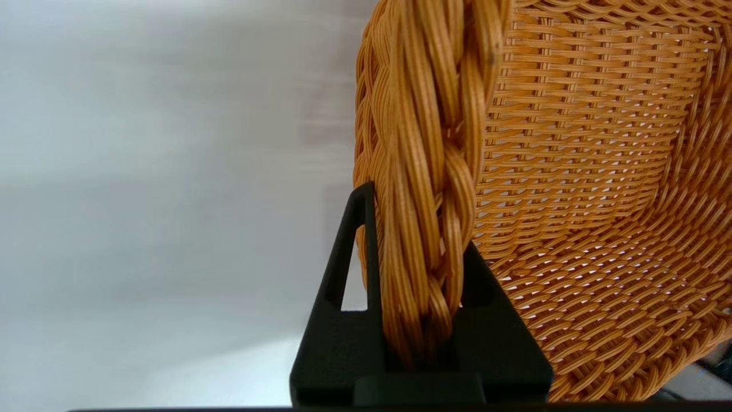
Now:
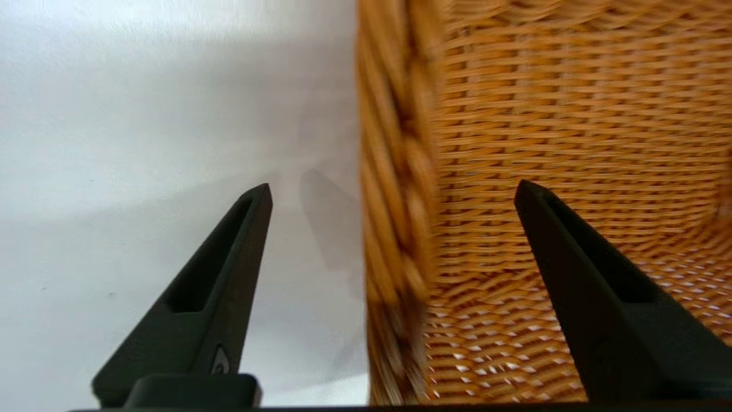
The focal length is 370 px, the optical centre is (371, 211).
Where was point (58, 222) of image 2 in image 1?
[178, 151]
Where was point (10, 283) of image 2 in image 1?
[134, 201]
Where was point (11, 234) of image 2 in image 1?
[142, 158]
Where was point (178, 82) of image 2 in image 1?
[286, 42]
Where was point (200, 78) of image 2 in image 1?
[302, 40]
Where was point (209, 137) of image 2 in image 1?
[301, 88]
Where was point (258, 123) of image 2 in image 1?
[338, 81]
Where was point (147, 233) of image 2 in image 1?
[243, 166]
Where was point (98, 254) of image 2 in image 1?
[204, 181]
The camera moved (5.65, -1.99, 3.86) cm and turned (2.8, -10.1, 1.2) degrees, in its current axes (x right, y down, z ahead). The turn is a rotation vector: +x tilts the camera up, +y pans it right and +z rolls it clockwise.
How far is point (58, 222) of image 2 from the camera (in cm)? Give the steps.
Same point in image 1: (178, 151)
Lens distortion: small
Corrected for the turn = (178, 151) rotated by (-2.8, 10.1, -1.2) degrees = (255, 176)
Disparity in x = 255 - 58 = 197 px
Pixels from centre = 255 - 371 = -116 px
Depth = (focal length * move right - pixels from centre * move ahead) / disparity = (370 * 5.65 - (-116) * 3.86) / 197 = (2090.5 - (-447.76)) / 197 = 2538.26 / 197 = 12.9 cm
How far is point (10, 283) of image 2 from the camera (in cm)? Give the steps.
Same point in image 1: (134, 201)
Lens distortion: small
Corrected for the turn = (134, 201) rotated by (-2.8, 10.1, -1.2) degrees = (217, 223)
Disparity in x = 217 - 10 = 207 px
Pixels from centre = 217 - 371 = -154 px
Depth = (focal length * move right - pixels from centre * move ahead) / disparity = (370 * 5.65 - (-154) * 3.86) / 207 = (2090.5 - (-594.44)) / 207 = 2684.94 / 207 = 13.0 cm
